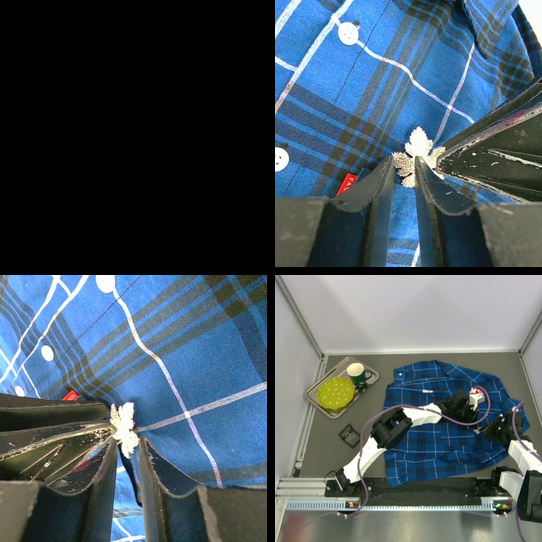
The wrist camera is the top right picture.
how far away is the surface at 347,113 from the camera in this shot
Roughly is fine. Maybe 0.13 m.
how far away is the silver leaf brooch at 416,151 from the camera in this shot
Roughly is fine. Maybe 0.15 m.
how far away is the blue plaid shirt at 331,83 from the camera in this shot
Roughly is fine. Maybe 0.12 m.
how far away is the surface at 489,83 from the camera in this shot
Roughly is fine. Maybe 0.20 m.
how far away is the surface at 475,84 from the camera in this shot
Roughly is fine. Maybe 0.19 m.
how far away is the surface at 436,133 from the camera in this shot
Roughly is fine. Maybe 0.17 m.
